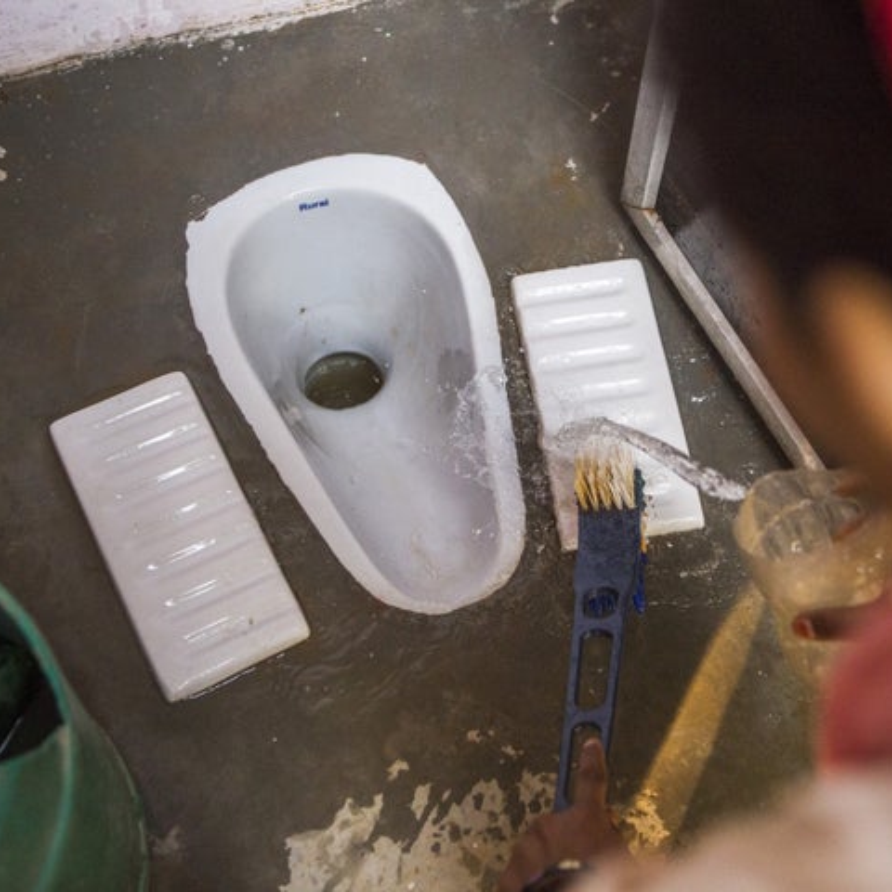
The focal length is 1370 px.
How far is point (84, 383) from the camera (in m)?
1.239
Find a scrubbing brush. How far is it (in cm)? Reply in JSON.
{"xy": [599, 590], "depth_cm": 113.5}
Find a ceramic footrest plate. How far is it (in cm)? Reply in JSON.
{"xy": [179, 536], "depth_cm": 116.1}
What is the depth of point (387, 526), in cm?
133.7
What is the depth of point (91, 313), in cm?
126.5
